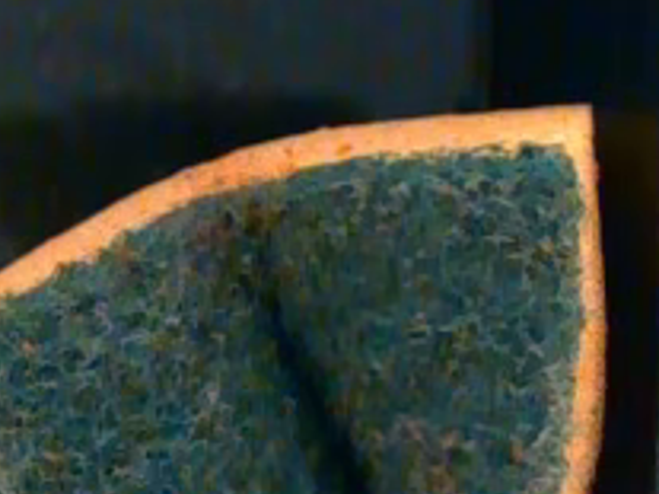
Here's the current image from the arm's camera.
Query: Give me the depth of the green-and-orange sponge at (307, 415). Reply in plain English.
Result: 0.073 m, roughly.
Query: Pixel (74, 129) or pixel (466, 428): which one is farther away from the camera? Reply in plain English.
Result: Pixel (74, 129) is further.
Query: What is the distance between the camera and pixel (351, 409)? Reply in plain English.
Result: Depth: 0.073 m.
